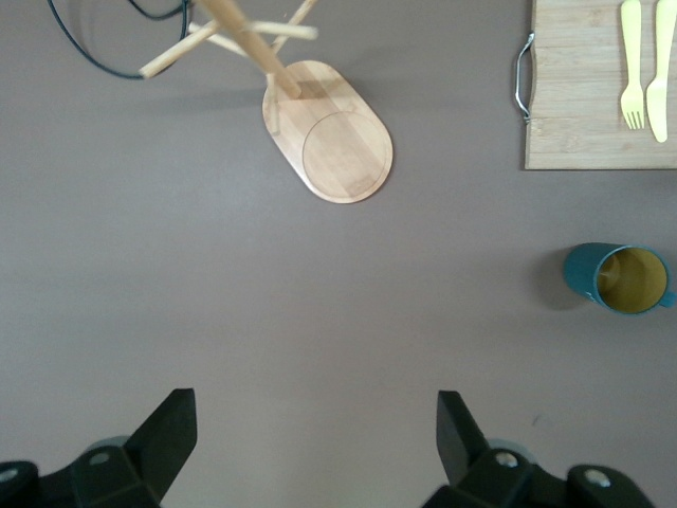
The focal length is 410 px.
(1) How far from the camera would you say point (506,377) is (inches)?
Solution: approximately 23.4 in
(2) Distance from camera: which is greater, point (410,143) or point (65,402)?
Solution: point (65,402)
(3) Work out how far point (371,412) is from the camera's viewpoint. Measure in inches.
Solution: approximately 24.6 in
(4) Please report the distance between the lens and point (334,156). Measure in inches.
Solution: approximately 22.9 in
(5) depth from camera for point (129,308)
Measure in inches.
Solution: approximately 26.0 in
